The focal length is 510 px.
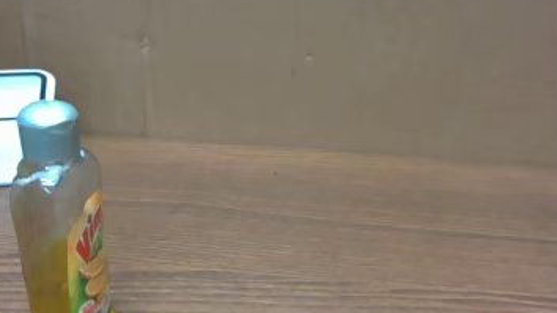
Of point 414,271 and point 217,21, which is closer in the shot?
point 414,271

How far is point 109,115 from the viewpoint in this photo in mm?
630

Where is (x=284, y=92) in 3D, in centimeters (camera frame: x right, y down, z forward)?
(0.5, -7.6, 60.9)

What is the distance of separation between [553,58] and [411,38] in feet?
0.511

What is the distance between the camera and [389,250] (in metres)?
0.454

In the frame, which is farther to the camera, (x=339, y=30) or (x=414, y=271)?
(x=339, y=30)

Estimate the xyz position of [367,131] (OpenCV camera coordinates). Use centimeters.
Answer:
(10.6, -3.0, 62.7)

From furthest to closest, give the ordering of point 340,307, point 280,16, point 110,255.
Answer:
point 280,16 > point 110,255 > point 340,307

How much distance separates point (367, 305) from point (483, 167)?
315 millimetres

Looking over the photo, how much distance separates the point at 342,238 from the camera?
1.531 feet

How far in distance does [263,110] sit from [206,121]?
72mm

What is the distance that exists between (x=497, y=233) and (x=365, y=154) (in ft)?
0.617

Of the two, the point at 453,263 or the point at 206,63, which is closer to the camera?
the point at 453,263

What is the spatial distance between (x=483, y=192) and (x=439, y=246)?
13.3 cm

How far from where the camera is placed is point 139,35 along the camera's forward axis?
58.5cm

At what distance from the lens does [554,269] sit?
0.448 metres

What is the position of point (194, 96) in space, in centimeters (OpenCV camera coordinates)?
(-10.3, -7.3, 61.5)

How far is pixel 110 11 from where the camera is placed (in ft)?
1.885

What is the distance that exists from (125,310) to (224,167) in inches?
9.63

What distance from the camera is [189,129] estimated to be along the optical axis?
0.634m

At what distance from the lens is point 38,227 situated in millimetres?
268

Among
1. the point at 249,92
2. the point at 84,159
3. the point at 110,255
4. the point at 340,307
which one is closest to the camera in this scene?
the point at 84,159

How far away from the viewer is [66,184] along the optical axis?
0.264 meters
